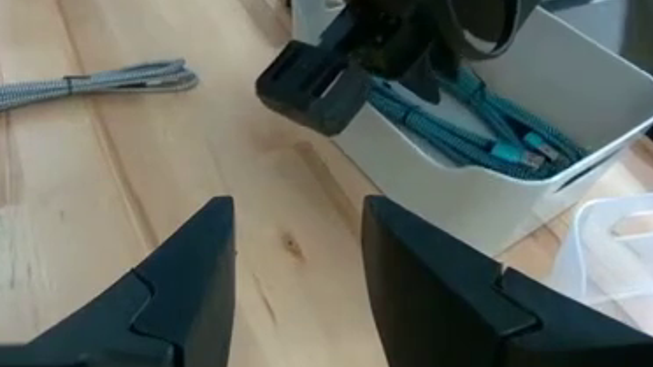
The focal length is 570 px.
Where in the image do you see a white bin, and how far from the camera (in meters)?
(611, 107), 0.359 meters

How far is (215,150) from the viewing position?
1.183ft

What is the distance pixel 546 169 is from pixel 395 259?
0.30 meters

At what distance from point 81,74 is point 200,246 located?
351 millimetres

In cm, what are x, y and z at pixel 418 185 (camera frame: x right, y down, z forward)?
(4.9, 0.0, 32.4)

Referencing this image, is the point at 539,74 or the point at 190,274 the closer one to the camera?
the point at 190,274

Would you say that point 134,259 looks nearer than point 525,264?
Yes

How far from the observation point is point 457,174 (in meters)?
0.29

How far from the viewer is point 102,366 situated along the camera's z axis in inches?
1.43

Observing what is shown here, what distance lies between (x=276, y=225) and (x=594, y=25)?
7.296 feet

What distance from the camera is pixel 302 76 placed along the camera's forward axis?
26.8 cm

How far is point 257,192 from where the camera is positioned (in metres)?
0.34

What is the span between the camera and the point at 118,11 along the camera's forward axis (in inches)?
17.32

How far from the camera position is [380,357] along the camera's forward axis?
292 mm

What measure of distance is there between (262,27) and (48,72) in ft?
0.56

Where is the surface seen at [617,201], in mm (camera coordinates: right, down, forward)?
(130, 7, 275)

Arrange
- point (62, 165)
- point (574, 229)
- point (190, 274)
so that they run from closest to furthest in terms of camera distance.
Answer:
1. point (190, 274)
2. point (574, 229)
3. point (62, 165)

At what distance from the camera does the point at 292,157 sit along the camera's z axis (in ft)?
1.21
